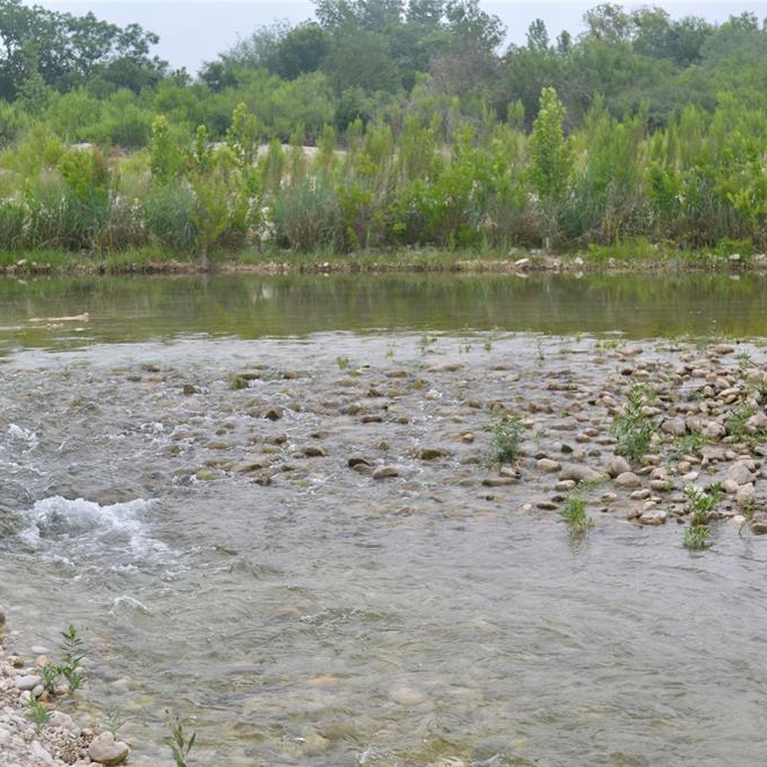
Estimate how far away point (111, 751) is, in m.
4.465
